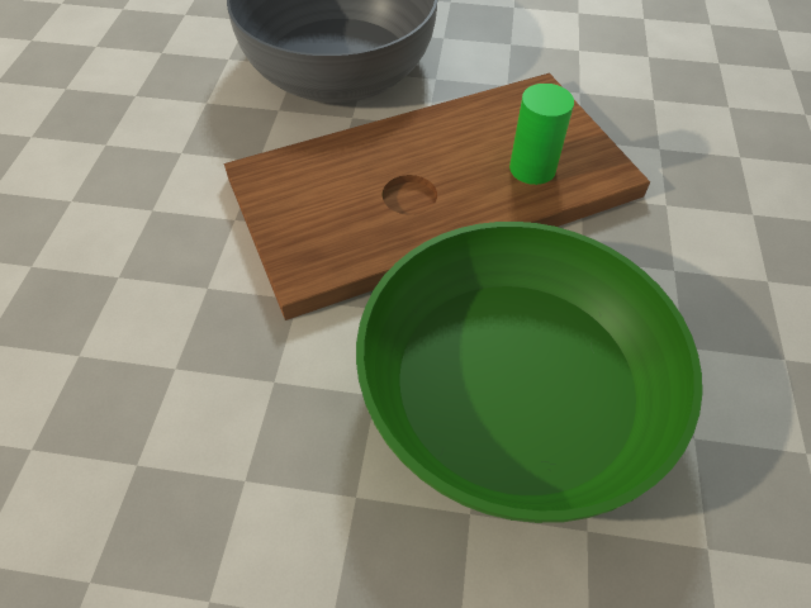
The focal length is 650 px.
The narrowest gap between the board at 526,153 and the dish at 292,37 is 0.02 m.
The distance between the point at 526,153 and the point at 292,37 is 0.19 m.
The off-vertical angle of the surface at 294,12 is 38°.
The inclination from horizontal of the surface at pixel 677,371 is 68°.
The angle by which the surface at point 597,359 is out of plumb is 90°.
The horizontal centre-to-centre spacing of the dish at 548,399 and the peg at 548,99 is 0.12 m.
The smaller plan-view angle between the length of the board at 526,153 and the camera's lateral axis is 24°.
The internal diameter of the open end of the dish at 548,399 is 0.12 m.
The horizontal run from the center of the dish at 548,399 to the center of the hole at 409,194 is 0.11 m.
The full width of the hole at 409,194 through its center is 0.03 m.
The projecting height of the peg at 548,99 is 0.04 m.
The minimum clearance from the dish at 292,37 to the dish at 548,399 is 0.12 m.
